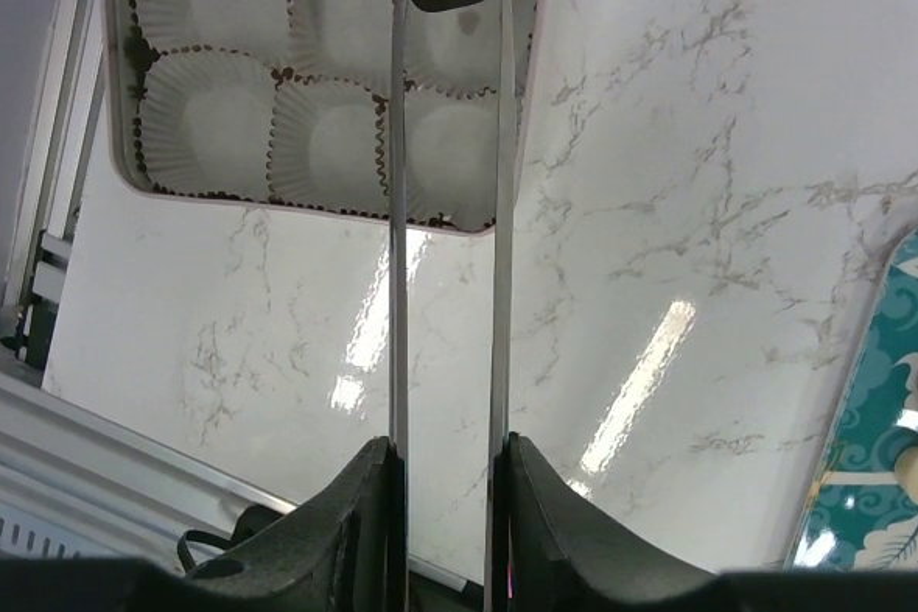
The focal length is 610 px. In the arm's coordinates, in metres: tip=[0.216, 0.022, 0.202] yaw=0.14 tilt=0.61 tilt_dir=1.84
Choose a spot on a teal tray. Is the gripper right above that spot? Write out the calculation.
Teal tray: pixel (862, 522)
Spot straight below the gripper: (483, 316)
Error right in the image: about 0.218 m
Error up in the image: about -0.116 m
Image right, in the arm's axes = (cos(yaw), sin(yaw)) = (cos(0.14), sin(0.14)) = (0.990, 0.140)
Image up, in the arm's axes = (-sin(yaw), cos(yaw)) = (-0.140, 0.990)
Move = error right * image right + error up * image up = 0.218 * (0.990, 0.140) + (-0.116) * (-0.140, 0.990) = (0.232, -0.084) m
Target = tip + move = (0.216, 0.022) + (0.232, -0.084) = (0.448, -0.062) m
Length of the move = sqrt(0.232^2 + (-0.084)^2) = 0.247 m
Lined up (within 0.02 m)? 0.247 >= 0.02, so no
